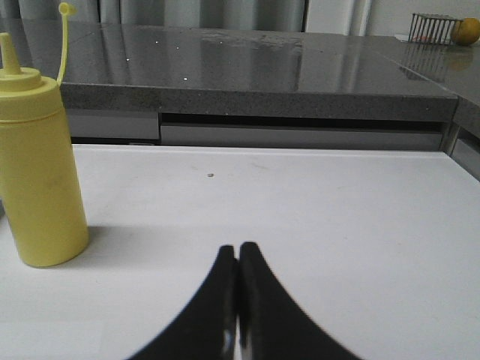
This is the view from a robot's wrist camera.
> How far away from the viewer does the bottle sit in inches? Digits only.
12.2
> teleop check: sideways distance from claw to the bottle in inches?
left by 6.6
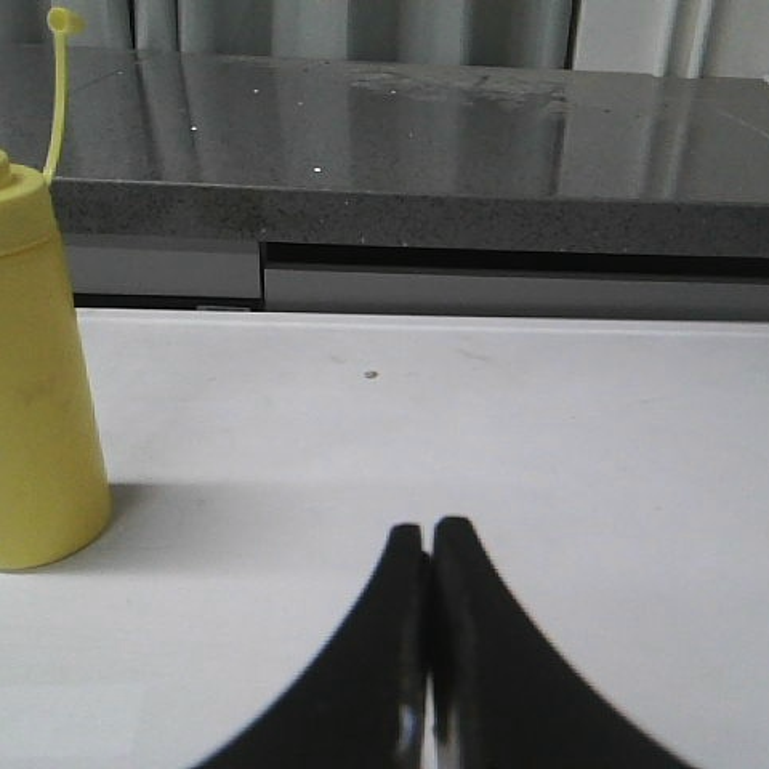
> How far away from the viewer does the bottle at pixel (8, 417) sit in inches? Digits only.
12.2
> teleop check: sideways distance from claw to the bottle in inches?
left by 6.6
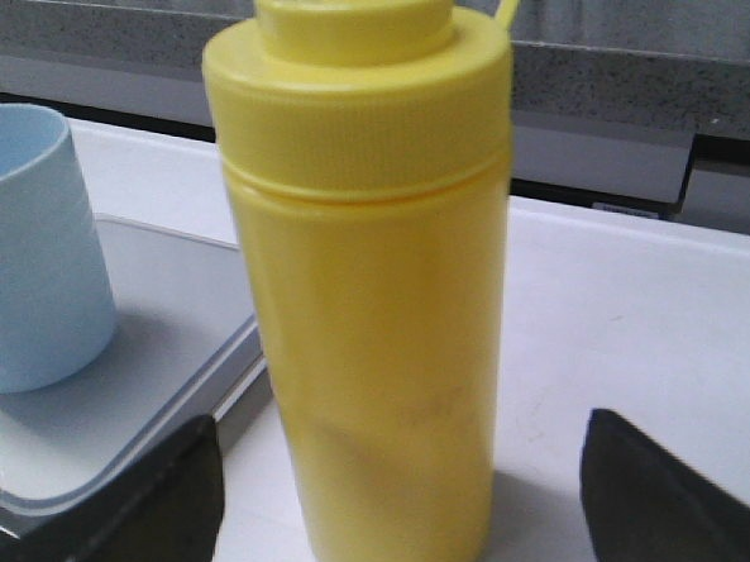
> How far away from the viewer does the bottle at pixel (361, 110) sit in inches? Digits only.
4.1
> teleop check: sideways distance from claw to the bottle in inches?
left by 0.4
